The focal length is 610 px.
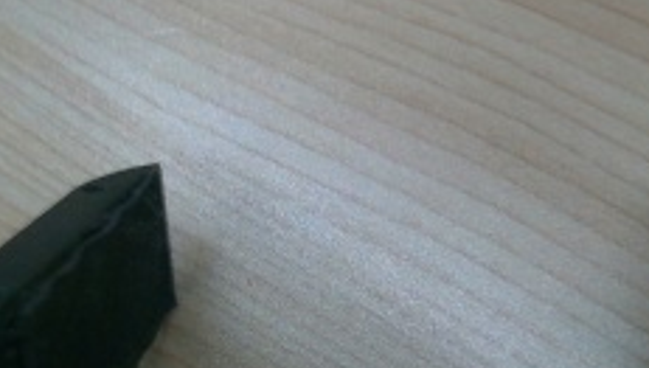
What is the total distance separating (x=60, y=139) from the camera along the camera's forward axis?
0.116 meters

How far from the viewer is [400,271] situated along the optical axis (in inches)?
3.94

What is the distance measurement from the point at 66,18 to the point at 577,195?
0.344 feet

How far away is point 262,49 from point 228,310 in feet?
0.166

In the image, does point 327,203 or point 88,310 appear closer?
point 88,310

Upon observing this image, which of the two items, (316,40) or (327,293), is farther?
(316,40)

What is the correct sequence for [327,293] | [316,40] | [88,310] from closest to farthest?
[88,310] → [327,293] → [316,40]

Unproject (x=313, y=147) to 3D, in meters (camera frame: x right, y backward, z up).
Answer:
(-0.002, -0.110, 0.007)

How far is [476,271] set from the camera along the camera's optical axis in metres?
0.098

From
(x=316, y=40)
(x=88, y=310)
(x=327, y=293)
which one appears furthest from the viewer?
(x=316, y=40)

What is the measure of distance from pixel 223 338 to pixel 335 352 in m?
0.018

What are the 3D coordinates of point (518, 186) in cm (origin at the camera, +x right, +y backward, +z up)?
(3.4, -10.3, 0.0)

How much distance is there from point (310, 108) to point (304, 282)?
0.108 feet

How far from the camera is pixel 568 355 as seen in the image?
0.092 m

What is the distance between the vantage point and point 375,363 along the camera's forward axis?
9.3cm

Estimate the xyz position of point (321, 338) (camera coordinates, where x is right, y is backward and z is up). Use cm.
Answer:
(0.0, -9.5, -2.4)

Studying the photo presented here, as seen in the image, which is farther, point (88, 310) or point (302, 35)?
point (302, 35)

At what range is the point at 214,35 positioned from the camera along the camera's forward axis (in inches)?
4.79

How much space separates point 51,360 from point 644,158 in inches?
3.72

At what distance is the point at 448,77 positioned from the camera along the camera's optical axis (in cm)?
11.3

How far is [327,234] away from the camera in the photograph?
0.104 m

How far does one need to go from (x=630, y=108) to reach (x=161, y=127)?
8.6 centimetres

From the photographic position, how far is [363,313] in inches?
3.79
